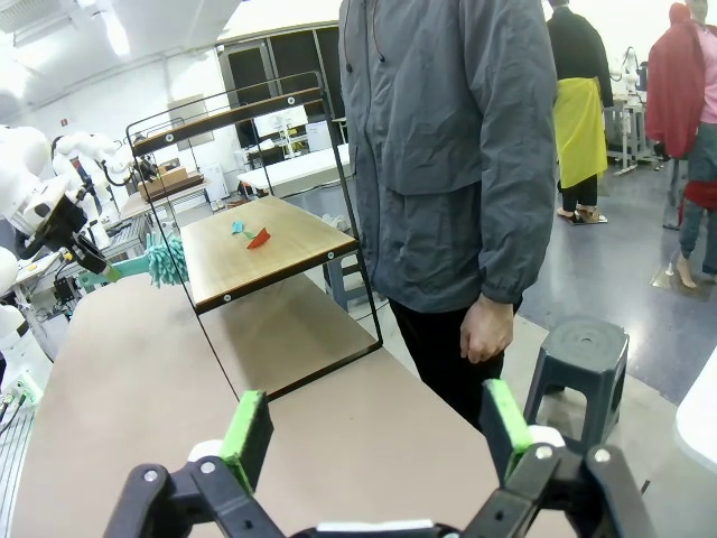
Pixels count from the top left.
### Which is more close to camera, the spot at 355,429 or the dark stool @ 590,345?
spot at 355,429

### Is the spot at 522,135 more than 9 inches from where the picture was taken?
yes

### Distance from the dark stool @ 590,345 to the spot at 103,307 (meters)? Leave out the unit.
1.366

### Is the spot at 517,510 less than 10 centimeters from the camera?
yes

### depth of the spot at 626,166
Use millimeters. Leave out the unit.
3540

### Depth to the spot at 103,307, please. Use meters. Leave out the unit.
0.907

